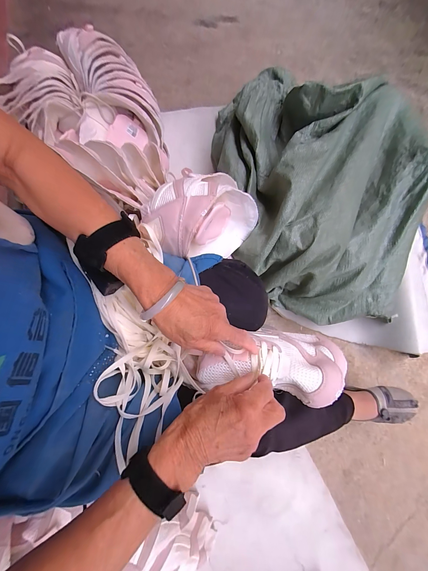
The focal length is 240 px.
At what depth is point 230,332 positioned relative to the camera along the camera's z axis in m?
0.278

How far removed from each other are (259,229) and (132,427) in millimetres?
448

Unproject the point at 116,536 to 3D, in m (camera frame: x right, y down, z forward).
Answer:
(-0.077, 0.199, 0.188)

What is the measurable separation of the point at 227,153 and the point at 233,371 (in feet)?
1.903

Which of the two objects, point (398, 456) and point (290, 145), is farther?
point (398, 456)

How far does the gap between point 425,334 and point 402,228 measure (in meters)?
0.413

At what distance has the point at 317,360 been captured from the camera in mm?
340

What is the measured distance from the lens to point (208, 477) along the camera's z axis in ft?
1.909

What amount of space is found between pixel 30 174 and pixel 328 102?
2.201 ft

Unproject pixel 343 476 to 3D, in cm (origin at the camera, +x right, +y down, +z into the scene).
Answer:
(34.7, 50.9, 63.3)

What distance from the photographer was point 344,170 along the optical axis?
53.1 cm

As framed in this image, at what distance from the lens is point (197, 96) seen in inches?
35.93

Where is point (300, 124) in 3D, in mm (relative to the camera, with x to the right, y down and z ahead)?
(236, -440, 647)

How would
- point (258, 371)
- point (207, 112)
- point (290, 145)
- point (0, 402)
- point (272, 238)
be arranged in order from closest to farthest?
1. point (0, 402)
2. point (258, 371)
3. point (272, 238)
4. point (290, 145)
5. point (207, 112)

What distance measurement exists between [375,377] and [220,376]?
2.036 ft

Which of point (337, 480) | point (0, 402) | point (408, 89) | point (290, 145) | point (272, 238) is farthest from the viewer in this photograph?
point (408, 89)

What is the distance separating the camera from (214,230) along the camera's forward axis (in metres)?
0.464

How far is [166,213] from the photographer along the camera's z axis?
359 mm

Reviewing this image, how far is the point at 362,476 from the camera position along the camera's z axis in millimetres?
635

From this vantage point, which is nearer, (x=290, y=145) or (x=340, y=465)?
(x=290, y=145)

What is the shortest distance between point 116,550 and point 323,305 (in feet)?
1.913

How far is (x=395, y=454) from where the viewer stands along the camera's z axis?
0.659 metres
